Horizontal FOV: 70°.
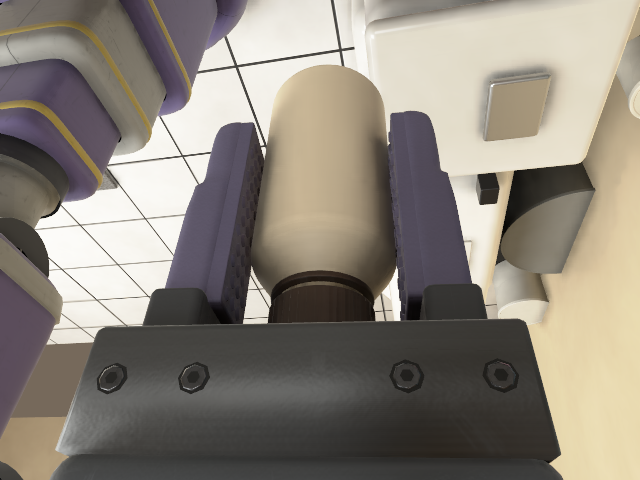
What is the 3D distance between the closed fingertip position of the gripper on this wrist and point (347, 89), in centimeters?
1.6

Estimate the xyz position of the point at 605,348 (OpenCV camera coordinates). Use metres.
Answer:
(0.686, 0.261, 1.103)

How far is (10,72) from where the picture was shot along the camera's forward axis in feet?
1.923

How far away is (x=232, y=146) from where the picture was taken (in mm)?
116

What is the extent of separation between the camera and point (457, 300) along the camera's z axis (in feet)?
0.268

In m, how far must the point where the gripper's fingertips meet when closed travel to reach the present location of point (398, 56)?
0.373

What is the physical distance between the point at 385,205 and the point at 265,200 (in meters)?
0.029

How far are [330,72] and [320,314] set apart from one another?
0.074 meters

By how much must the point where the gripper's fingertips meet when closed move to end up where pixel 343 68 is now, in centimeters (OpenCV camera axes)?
(0.6, -2.2, 0.6)

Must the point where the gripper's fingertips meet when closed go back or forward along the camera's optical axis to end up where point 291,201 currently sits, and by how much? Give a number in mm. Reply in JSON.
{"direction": "back", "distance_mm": 24}

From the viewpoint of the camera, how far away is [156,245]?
2.026m

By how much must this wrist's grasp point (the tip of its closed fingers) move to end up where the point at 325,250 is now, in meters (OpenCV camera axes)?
(0.000, 0.030, -0.030)

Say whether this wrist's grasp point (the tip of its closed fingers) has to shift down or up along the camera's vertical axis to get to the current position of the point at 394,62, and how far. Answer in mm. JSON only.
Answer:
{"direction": "up", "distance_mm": 151}

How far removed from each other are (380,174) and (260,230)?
3.4 cm

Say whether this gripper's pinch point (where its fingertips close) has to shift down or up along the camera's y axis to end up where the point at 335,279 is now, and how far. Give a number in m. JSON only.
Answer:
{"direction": "down", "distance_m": 0.036}

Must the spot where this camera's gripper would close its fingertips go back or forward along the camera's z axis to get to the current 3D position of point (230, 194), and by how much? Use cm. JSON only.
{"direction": "back", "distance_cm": 2.1}

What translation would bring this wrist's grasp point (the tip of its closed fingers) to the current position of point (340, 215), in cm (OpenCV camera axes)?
(0.3, 2.2, -2.8)

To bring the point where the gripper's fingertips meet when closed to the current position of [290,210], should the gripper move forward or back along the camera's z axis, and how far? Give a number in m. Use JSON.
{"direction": "back", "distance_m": 0.026}

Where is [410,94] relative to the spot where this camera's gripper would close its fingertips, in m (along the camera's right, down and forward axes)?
(0.096, -0.128, 0.364)

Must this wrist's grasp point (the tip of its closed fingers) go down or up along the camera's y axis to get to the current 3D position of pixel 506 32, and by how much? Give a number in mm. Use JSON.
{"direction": "up", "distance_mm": 168}
